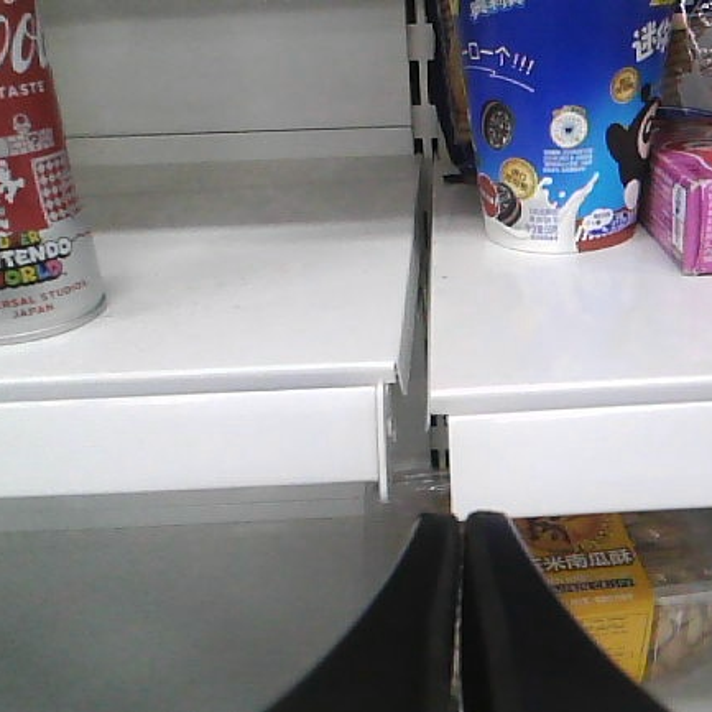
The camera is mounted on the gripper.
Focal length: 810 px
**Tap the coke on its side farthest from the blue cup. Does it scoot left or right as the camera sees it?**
Right

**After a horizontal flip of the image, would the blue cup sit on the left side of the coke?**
Yes

